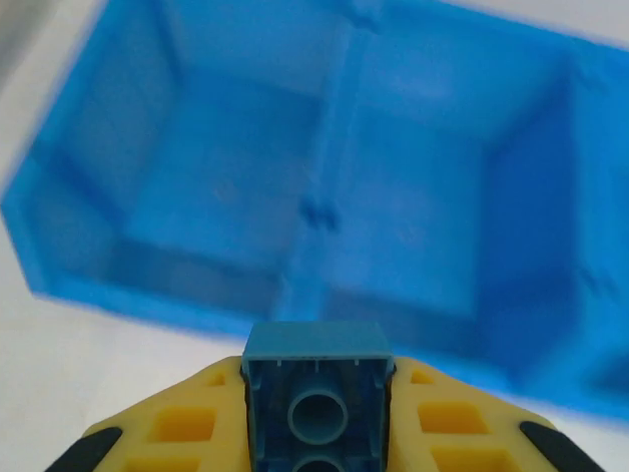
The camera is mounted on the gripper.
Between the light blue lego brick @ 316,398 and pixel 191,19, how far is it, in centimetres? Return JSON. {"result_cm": 30.7}
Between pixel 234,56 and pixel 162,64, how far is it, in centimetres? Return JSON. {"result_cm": 5.9}
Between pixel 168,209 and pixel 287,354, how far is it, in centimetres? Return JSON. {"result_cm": 25.3}
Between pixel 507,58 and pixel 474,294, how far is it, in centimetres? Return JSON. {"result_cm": 17.4}
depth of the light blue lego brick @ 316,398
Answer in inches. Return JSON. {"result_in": 3.2}
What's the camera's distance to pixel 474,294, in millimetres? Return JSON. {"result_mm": 307}
